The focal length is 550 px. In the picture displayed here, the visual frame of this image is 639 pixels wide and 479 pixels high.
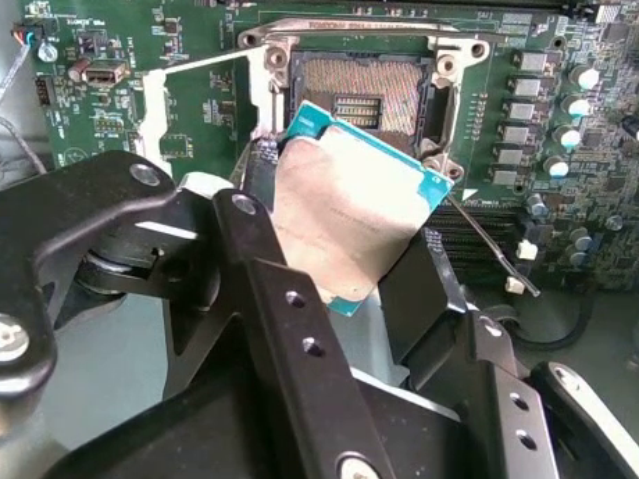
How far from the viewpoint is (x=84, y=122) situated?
0.818ft

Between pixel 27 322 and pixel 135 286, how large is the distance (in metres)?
0.040

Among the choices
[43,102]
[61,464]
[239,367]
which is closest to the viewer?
[61,464]

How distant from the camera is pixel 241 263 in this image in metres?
0.094

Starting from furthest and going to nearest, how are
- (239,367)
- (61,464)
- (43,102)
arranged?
(43,102), (239,367), (61,464)

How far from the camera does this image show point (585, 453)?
106 millimetres

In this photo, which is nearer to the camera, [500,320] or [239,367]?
[239,367]

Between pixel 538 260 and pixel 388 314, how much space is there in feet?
0.513

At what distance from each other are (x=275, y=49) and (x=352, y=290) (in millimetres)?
113

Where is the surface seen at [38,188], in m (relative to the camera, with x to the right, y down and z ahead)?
(-0.045, -0.008, 0.087)

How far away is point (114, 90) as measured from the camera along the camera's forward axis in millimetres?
241

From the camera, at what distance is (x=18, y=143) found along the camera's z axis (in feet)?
0.889

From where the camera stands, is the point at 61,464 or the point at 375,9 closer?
the point at 61,464

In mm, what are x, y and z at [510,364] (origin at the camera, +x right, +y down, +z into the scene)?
(39, 25, 113)

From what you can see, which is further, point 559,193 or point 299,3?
point 559,193

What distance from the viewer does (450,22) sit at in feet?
0.730

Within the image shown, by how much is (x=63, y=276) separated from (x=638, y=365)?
250mm

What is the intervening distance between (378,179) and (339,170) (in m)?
0.011

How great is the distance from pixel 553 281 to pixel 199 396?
25.9 cm

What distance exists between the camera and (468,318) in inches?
4.93

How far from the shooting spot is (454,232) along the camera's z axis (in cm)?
27.5

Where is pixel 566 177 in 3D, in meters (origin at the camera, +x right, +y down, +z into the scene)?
(0.114, -0.029, 0.259)

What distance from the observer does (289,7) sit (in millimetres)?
220
